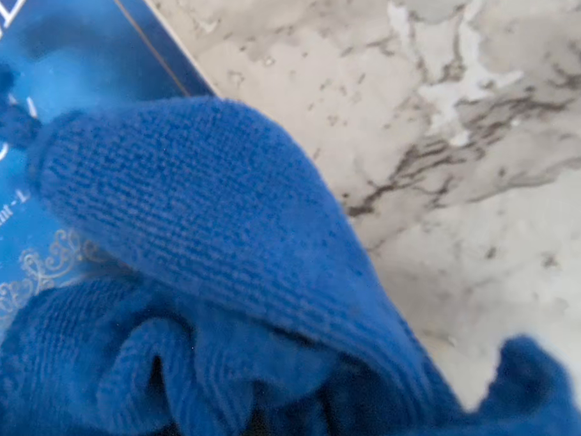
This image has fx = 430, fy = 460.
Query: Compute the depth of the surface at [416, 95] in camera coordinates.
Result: It's about 9.7 cm away.
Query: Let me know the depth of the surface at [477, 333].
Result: Somewhere near 10.7 cm.
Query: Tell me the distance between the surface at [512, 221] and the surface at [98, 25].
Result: Just about 9.8 cm.
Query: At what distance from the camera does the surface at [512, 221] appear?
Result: Looks like 10.1 cm.
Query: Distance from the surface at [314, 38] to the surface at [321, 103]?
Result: I'd say 1.4 cm.
